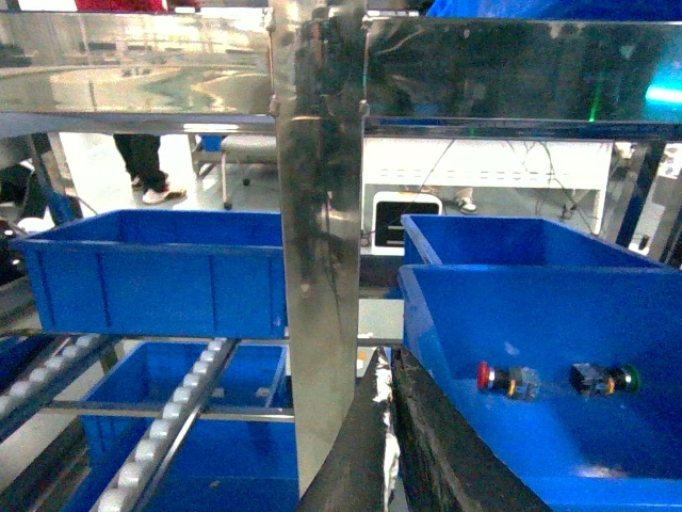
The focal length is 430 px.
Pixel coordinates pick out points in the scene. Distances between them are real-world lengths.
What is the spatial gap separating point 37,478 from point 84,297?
1.417ft

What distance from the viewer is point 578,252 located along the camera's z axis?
86.2 cm

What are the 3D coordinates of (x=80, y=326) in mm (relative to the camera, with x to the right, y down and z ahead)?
(-494, 111, 780)

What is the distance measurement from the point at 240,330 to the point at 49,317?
355 mm

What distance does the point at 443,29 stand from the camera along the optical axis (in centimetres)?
16.2

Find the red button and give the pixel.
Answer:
(496, 378)

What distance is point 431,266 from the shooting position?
580 mm

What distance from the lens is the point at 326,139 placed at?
7.08 inches

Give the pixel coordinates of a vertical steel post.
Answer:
[321, 245]

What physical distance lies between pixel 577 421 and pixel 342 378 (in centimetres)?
42.5

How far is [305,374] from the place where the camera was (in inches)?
9.71

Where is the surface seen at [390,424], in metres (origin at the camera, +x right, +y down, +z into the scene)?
(0.007, 0.029, 0.078)

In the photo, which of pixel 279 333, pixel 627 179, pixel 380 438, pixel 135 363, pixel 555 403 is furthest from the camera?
pixel 135 363

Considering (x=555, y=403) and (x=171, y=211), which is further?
(x=171, y=211)

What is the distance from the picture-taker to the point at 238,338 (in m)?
0.769

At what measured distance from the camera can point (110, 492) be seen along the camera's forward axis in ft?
1.448

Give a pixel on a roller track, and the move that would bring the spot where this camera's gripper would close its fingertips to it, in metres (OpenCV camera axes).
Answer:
(172, 417), offset (-0.242, 0.176, 0.458)

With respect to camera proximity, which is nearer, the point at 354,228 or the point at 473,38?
the point at 473,38

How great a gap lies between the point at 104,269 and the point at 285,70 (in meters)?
0.694

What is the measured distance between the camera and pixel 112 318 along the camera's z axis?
76.8 cm
